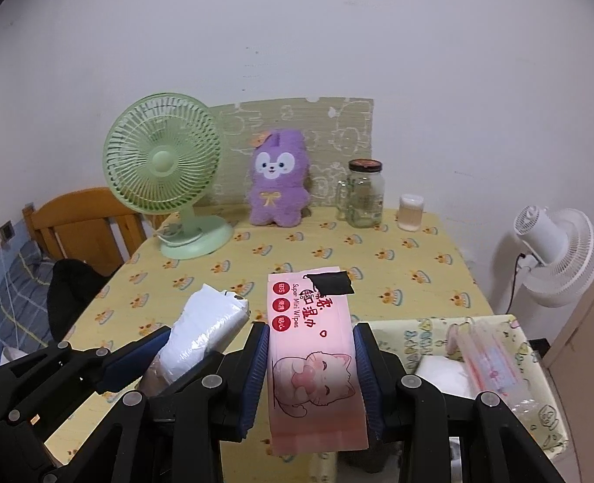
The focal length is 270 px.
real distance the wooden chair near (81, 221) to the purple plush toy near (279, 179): 796 mm
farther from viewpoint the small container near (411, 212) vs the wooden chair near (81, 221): the wooden chair
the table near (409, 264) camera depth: 448 mm
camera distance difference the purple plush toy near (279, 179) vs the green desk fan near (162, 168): 182 mm
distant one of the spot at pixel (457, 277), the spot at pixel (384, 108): the spot at pixel (384, 108)
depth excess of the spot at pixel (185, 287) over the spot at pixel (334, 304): 311 mm
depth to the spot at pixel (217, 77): 551 mm
